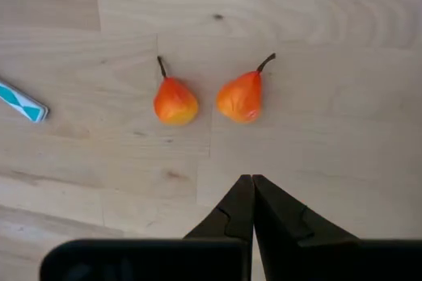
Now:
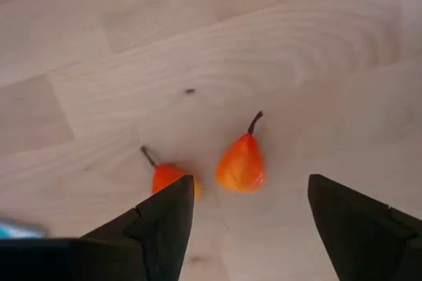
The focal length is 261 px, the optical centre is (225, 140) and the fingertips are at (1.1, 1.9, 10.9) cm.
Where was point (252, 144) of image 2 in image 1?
[257, 81]
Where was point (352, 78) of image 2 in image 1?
[365, 52]
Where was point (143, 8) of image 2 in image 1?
out of view
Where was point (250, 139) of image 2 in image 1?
[256, 76]
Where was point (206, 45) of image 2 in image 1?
out of view
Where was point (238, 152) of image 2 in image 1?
[243, 83]
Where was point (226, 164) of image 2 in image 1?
[229, 90]
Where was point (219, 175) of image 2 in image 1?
[219, 99]
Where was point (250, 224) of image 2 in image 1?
[231, 156]
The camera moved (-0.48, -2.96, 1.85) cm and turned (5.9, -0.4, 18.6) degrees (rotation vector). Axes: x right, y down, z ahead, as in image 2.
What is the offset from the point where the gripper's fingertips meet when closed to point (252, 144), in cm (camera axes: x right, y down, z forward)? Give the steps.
Match in image 1: (257, 81)
Lens distortion: small
Corrected for the turn = (257, 81) rotated by (-5.9, 0.4, -18.6) degrees = (242, 101)
Parallax in y = 101 - 144 = -43 px
Pixels from centre = 101 - 140 = -39 px
Depth = (focal length × move down - pixels from centre × move ahead) / parallax = (261 × (-2.96) - (-39) × 1.85) / (-43) = (-772.56 - (-72.15)) / (-43) = -700.41 / (-43) = 16.3 cm
Right of the camera = (x - centre x) × depth / focal length = (252 - 225) × 16.3 / 261 = 1.7 cm
Down from the camera = (y - centre y) × depth / focal length = (144 - 140) × 16.3 / 261 = 0.2 cm
From the fingertips = (right, down, depth) - fingertips = (1.7, 0.2, 16.3) - (1.1, 1.9, 10.9) = (0.6, -1.7, 5.4) cm
Would closing now pinch that exact spot? no
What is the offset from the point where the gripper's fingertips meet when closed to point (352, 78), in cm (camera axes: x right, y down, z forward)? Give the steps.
Match in image 1: (365, 52)
Lens distortion: small
Corrected for the turn = (365, 52) rotated by (-5.9, 0.4, -18.6) degrees = (332, 42)
Parallax in y = 42 - 78 = -36 px
Pixels from centre = 42 - 140 = -98 px
Depth = (focal length × move down - pixels from centre × move ahead) / parallax = (261 × (-2.96) - (-98) × 1.85) / (-36) = (-772.56 - (-181.3)) / (-36) = -591.26 / (-36) = 16.4 cm
Right of the camera = (x - centre x) × depth / focal length = (352 - 225) × 16.4 / 261 = 8.0 cm
Down from the camera = (y - centre y) × depth / focal length = (78 - 140) × 16.4 / 261 = -3.9 cm
From the fingertips = (right, down, depth) - fingertips = (8.0, -3.9, 16.4) - (1.1, 1.9, 10.9) = (6.9, -5.8, 5.5) cm
Would closing now pinch that exact spot? no
